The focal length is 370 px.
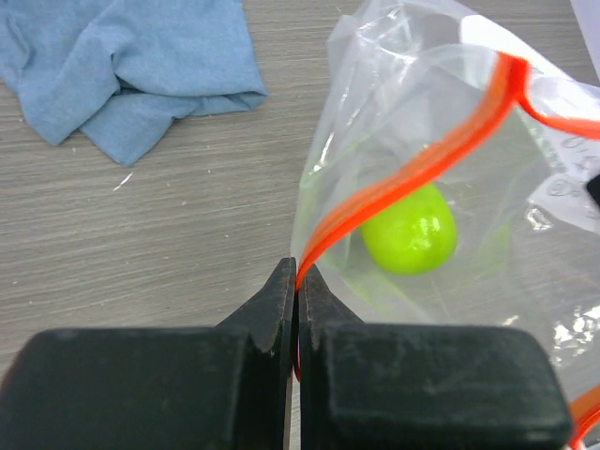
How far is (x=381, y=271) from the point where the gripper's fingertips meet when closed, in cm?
25.1

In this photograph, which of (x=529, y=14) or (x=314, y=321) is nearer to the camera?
(x=314, y=321)

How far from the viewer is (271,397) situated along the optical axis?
56 millimetres

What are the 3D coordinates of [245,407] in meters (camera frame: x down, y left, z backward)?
(0.021, 0.006, -0.043)

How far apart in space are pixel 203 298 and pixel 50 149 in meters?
0.206

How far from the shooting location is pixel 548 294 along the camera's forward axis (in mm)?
440

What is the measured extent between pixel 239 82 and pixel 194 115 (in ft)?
0.198

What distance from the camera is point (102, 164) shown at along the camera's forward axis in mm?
358

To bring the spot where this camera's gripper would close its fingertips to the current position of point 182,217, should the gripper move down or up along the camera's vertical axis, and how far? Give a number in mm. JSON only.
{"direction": "up", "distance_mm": 26}

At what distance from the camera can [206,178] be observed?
37.9 centimetres

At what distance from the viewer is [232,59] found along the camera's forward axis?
38.4cm

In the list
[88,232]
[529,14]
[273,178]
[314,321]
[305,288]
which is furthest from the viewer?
[529,14]

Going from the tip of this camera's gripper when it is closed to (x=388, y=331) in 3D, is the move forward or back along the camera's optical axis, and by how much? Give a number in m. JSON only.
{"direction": "back", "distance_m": 0.115}

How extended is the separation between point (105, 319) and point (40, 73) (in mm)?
236

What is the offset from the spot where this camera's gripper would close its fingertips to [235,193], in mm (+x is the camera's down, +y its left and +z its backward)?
(-51, 65, -233)

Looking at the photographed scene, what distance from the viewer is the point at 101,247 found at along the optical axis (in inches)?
13.48

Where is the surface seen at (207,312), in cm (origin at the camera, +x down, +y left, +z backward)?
(8.3, 8.9, -35.2)

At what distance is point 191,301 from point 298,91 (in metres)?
0.261

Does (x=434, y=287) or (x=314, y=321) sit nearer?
(x=314, y=321)

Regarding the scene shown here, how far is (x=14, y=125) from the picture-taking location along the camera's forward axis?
0.347 meters

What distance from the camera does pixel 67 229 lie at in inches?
13.33

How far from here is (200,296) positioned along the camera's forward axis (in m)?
0.354

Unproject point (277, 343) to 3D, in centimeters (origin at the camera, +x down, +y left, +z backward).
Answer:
(2.2, 0.4, -6.9)

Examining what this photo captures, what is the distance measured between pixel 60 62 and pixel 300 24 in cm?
26.5

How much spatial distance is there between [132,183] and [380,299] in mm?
281

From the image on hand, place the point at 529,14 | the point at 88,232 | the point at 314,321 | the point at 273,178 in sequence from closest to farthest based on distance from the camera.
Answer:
the point at 314,321, the point at 88,232, the point at 273,178, the point at 529,14
